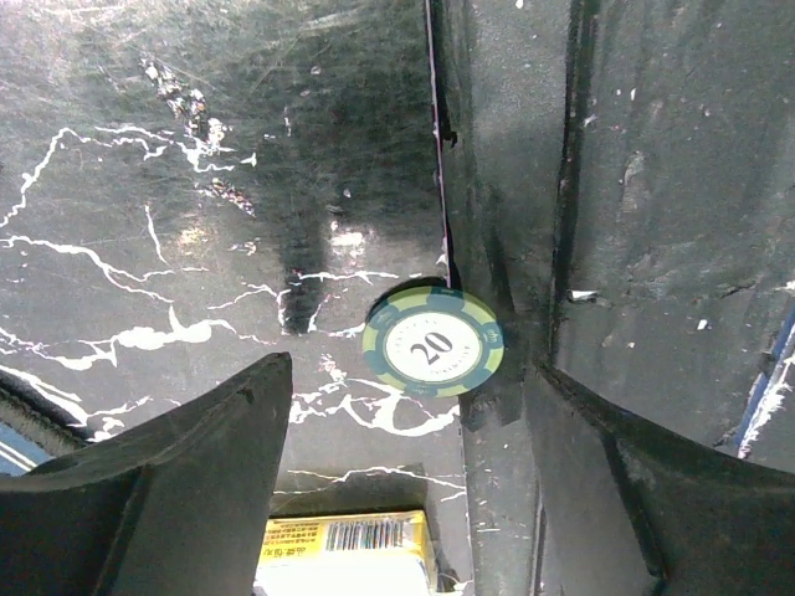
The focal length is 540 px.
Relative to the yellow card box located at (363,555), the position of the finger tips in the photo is higher.
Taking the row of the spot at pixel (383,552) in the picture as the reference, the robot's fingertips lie above it.
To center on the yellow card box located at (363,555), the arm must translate left.
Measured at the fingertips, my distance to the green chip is 11 millimeters.
